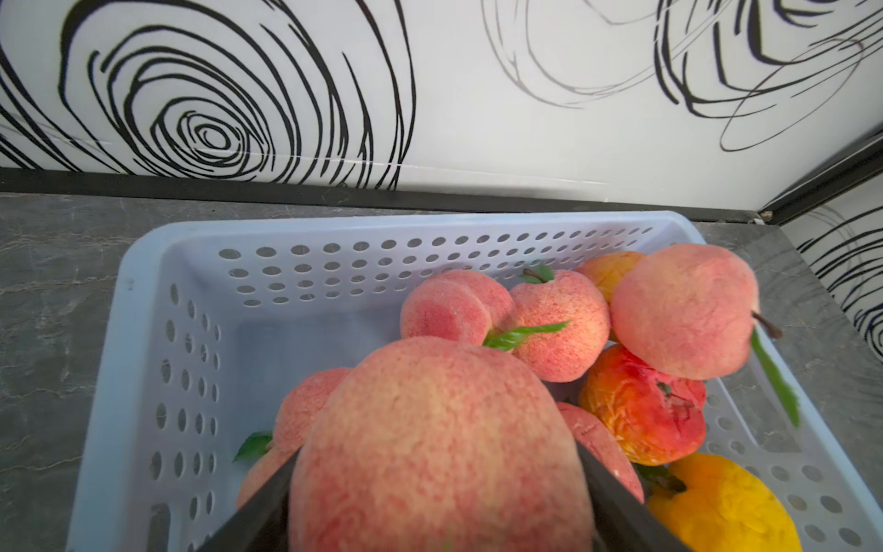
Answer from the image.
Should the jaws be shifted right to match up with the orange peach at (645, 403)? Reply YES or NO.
YES
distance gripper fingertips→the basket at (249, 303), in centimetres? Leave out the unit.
13.9
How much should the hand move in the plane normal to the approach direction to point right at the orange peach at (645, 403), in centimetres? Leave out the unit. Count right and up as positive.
[12.0, -5.3]
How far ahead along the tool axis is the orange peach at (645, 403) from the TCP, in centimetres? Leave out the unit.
6.7
